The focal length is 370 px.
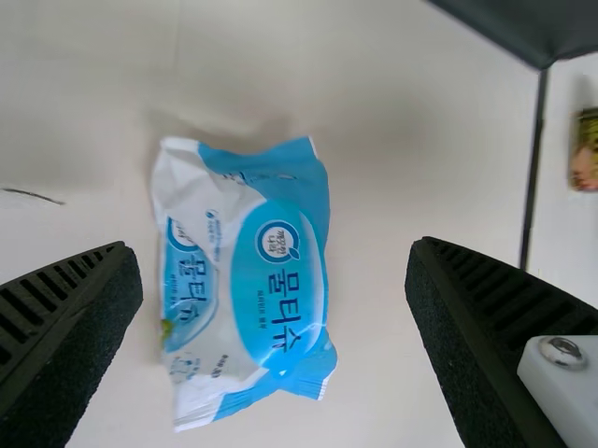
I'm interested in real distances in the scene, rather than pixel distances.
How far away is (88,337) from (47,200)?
0.11 metres

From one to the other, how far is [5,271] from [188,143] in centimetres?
9.7

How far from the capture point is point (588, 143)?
1.241 feet

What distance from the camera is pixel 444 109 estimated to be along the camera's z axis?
28.2 centimetres

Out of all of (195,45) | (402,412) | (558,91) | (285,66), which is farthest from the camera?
(558,91)

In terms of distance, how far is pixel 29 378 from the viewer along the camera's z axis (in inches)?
2.54

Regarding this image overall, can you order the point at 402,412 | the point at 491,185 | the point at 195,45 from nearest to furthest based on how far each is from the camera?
the point at 195,45, the point at 402,412, the point at 491,185

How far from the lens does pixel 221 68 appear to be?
19.7 cm

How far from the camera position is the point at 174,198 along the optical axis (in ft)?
0.54

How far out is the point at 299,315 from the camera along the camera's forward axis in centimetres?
14.8

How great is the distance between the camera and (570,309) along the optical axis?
0.08m

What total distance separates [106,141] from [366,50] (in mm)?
172

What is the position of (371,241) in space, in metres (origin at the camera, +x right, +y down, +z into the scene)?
(0.050, 0.016, 0.254)

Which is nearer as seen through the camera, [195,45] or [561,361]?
[561,361]

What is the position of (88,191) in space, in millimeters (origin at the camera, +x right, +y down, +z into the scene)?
(-99, -12, 170)

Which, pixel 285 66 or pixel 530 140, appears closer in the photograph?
pixel 285 66

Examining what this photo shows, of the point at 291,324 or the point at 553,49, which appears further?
the point at 553,49

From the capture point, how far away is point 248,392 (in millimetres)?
159

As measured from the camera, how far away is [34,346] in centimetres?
7.1

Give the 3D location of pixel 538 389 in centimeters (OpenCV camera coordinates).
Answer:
(4.1, 2.9, 6.1)

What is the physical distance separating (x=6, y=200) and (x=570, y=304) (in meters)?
0.20

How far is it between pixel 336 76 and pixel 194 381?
19.1cm

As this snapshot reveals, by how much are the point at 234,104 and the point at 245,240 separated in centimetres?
9.0
